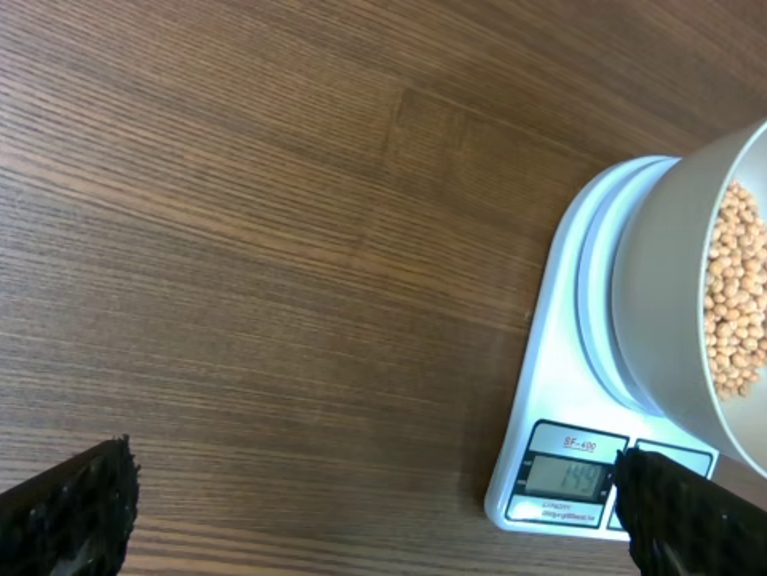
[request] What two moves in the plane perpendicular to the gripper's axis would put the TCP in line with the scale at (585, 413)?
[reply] Go 10 cm right and 10 cm down.
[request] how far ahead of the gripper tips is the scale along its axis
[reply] About 14 cm, forward only.
